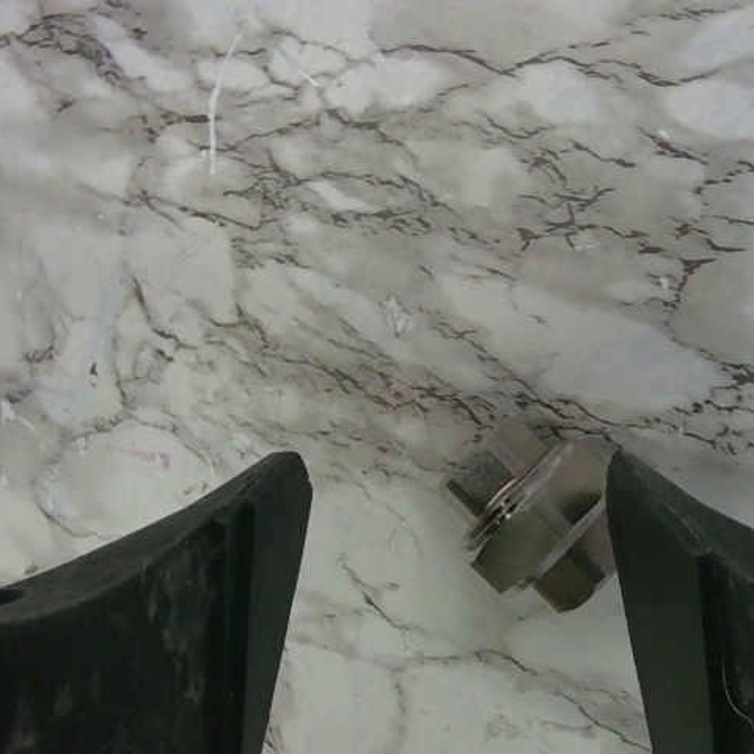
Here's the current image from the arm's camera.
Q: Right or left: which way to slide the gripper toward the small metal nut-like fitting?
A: right
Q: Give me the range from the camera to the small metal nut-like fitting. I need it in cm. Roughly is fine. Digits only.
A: 16
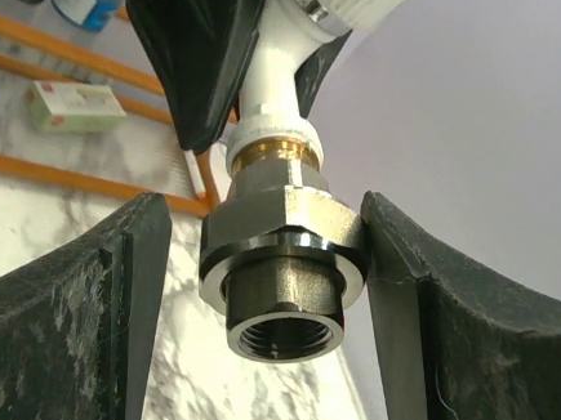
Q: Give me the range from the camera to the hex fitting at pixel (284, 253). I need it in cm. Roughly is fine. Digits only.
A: 12
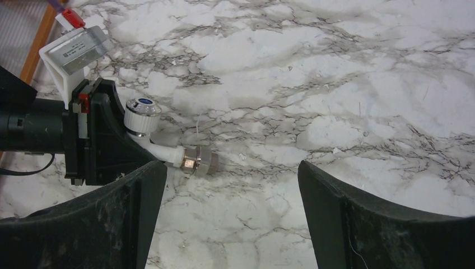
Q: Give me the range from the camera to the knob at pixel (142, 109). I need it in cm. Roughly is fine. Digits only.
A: 26
